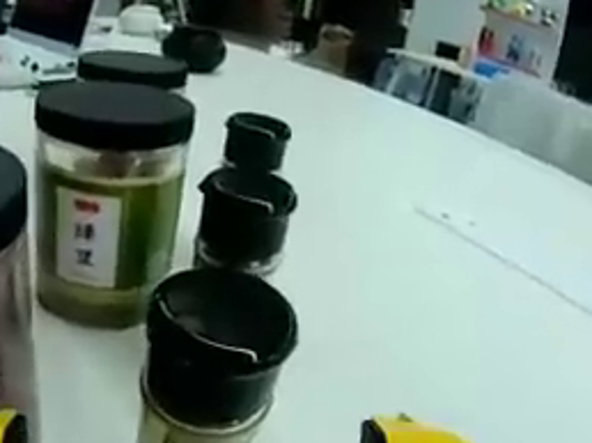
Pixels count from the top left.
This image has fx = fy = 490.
Compute the depth of the spot at pixel (329, 285) in camera coordinates. Answer in a sentence.
It's 1.2ft away.
depth from camera for the spot at pixel (230, 24)
Tell me briefly.
Looks like 17.5ft.
Is it the spot at pixel (340, 33) or the spot at pixel (313, 72) that's farther from the camera? Tell me briefly.
The spot at pixel (340, 33), I'd say.
I want to know how far the spot at pixel (154, 28) is from the spot at pixel (340, 33). Answer in a sentence.
I get 14.6ft.
i need the depth for the spot at pixel (113, 184)
Answer in a sentence.
That's 0.7ft.
From the viewpoint of this shot, is the spot at pixel (154, 28) under 3ft away?
no
